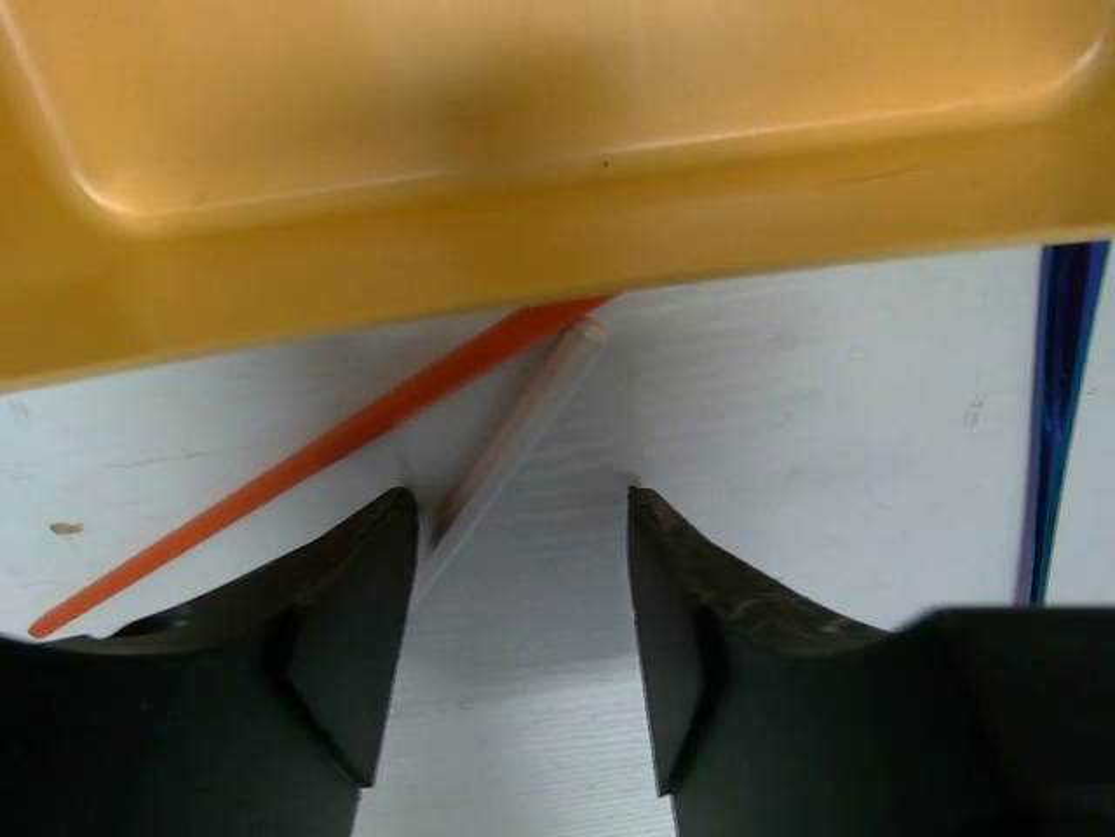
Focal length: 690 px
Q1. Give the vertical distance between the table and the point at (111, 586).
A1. It's 0.0 cm up.

